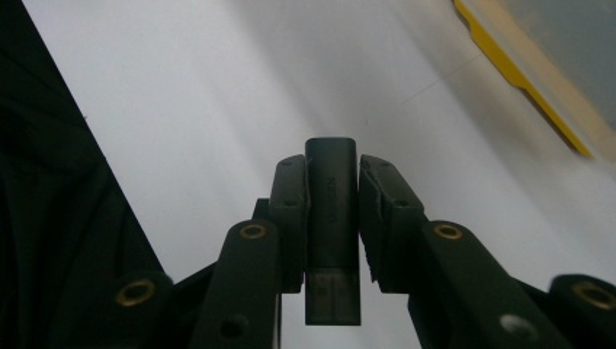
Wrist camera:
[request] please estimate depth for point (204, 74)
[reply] 24.7 cm, roughly.
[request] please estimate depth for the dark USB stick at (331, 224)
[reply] 9.6 cm, roughly.
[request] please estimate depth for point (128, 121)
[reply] 24.2 cm, roughly.
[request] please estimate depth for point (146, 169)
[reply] 23.6 cm, roughly.
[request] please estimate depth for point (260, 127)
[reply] 23.9 cm, roughly.
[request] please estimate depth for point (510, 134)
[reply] 23.2 cm, roughly.
